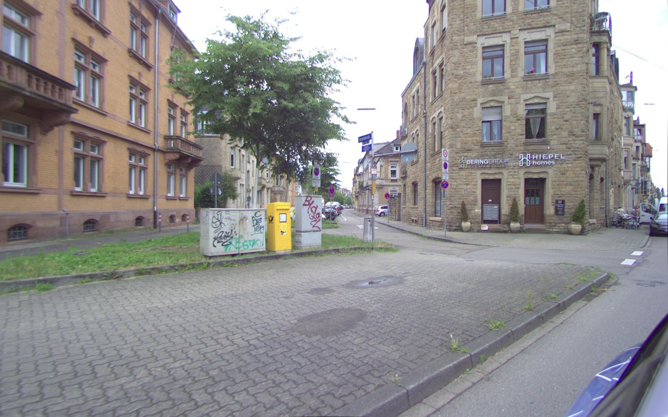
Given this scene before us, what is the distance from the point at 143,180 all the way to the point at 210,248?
1517 centimetres

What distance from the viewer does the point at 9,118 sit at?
11301mm

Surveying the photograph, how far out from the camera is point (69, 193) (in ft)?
46.2

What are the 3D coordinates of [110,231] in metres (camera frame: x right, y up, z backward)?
(-10.56, -1.27, -16.62)

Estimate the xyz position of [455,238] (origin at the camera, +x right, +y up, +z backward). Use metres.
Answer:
(6.04, -1.56, -16.59)

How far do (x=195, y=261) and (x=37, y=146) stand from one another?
9.83 meters

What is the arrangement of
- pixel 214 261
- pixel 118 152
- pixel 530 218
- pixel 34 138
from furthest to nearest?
pixel 530 218, pixel 118 152, pixel 34 138, pixel 214 261

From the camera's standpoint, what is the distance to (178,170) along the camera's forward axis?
2414cm

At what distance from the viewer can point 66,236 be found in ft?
44.8

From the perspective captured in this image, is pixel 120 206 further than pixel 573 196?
No

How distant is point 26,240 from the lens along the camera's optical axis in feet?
38.9

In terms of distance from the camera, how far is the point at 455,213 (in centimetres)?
2072

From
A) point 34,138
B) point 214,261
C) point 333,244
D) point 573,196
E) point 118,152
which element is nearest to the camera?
point 214,261

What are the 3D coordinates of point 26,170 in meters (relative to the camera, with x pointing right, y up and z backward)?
(-10.67, 1.17, -12.16)

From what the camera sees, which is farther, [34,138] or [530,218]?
[530,218]

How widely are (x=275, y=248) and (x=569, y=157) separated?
17915 mm

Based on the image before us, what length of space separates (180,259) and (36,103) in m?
9.24

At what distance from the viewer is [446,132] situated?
2147 cm

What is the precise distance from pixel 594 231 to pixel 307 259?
20.1m

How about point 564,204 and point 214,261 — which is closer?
point 214,261

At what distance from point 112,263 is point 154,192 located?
15772 millimetres

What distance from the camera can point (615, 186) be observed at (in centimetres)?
2756

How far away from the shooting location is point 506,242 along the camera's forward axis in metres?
15.4
